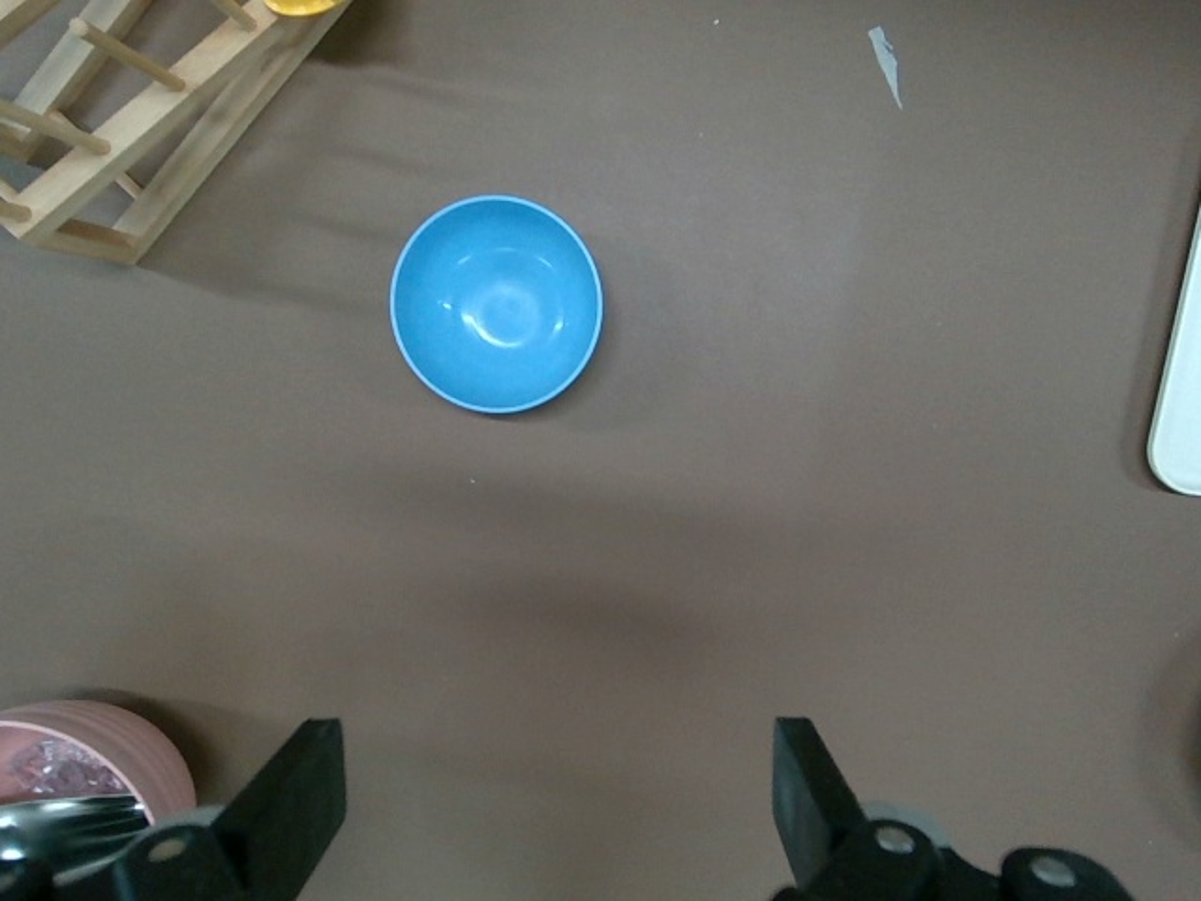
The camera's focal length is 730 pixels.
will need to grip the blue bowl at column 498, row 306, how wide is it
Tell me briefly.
Looks like 5.3in.
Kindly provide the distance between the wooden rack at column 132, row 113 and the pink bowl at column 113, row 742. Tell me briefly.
16.1in
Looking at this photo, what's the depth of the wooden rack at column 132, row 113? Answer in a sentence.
That's 16.9in.
